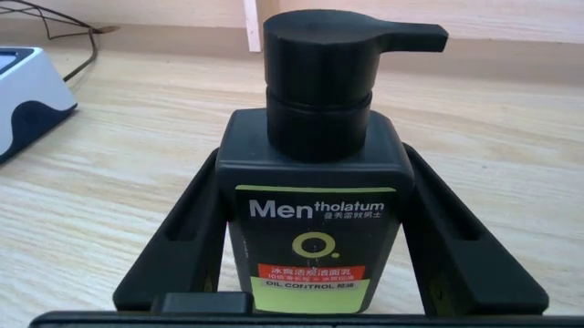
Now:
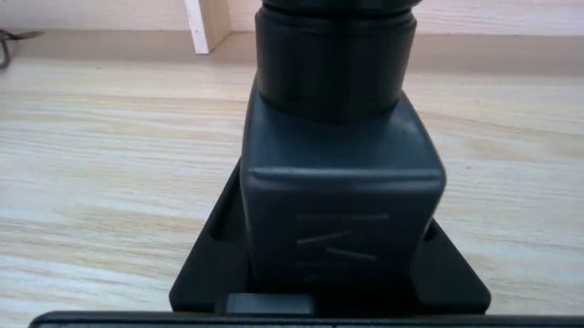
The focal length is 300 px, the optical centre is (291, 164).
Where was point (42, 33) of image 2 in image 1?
[118, 27]
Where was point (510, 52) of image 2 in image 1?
[547, 61]
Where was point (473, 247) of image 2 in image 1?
hidden
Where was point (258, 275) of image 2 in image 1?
on the gripper
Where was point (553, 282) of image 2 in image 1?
[539, 261]
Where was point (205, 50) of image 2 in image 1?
[258, 49]
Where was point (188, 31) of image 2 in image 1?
[243, 29]
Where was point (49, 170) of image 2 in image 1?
[141, 146]
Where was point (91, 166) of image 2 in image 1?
[173, 144]
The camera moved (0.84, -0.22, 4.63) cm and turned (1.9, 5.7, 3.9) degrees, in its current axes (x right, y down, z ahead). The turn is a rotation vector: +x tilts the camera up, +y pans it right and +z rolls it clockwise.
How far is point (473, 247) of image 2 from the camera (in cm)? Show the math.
Match in image 1: hidden, so can't triangulate
Depth: about 15.2 cm
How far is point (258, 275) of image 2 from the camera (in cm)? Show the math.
Match in image 1: it moves with the camera, so can't triangulate
Depth: about 6.9 cm
